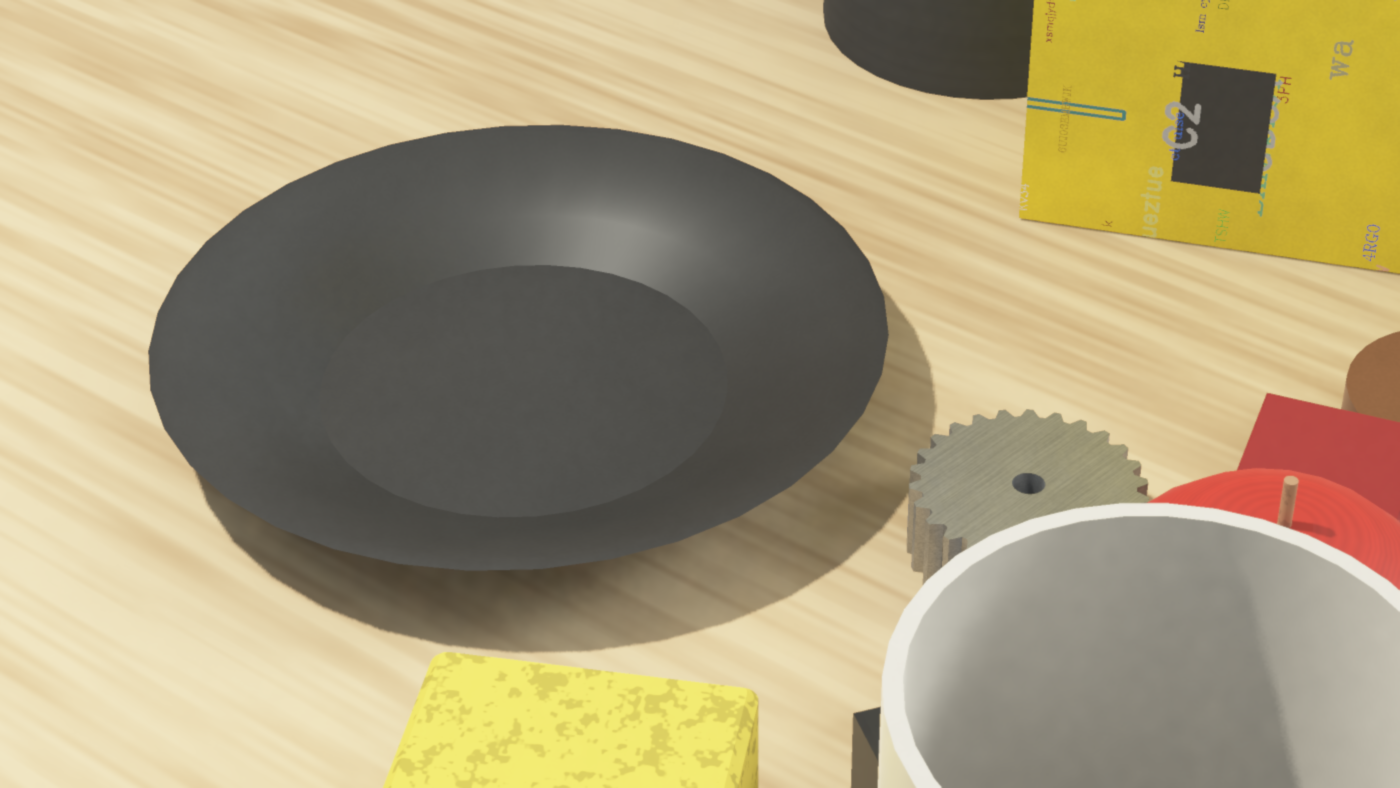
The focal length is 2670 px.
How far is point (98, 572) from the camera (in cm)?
56.7
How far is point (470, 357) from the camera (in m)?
0.617
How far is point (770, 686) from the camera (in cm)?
53.7
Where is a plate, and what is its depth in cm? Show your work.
Position in the image: (518, 347)
Endpoints: (149, 362), (888, 332)
Size in the image = √((888 - 149)² + (362 - 332)²) = 740 px
Actual size ≈ 16.4 cm
Depth = focal length · actual size / size in the image = 2670 · 16.4 / 740 = 59.2 cm
